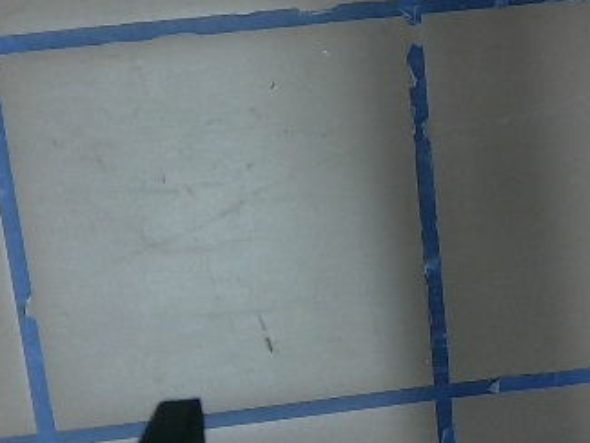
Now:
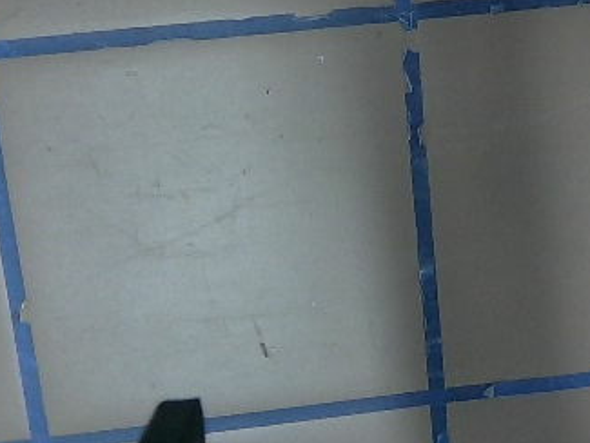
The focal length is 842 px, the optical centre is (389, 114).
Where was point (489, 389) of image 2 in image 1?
[494, 384]
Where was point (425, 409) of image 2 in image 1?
[430, 404]
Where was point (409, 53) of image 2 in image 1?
[413, 48]
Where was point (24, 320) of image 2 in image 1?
[30, 315]
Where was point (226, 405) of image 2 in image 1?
[231, 400]
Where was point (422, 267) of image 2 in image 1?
[426, 263]
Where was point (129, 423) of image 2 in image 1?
[135, 418]
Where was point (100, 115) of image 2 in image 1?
[105, 110]
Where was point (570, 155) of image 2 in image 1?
[575, 150]
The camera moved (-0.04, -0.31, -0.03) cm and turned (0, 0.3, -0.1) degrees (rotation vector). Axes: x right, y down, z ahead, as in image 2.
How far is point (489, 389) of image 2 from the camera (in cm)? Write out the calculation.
In image 1: (494, 384)
Lens distortion: small
Without the rotation = (494, 384) rotated by (0, -0.3, 0.1) degrees = (489, 384)
Parallax in y = 384 - 389 = -5 px, too small to triangulate
Depth by eye: about 52.2 cm
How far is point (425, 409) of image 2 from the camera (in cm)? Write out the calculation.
In image 1: (430, 404)
Lens distortion: small
Without the rotation = (430, 404) rotated by (0, -0.3, 0.1) degrees = (425, 404)
Parallax in y = 404 - 409 = -5 px, too small to triangulate
Depth by eye: about 52.0 cm
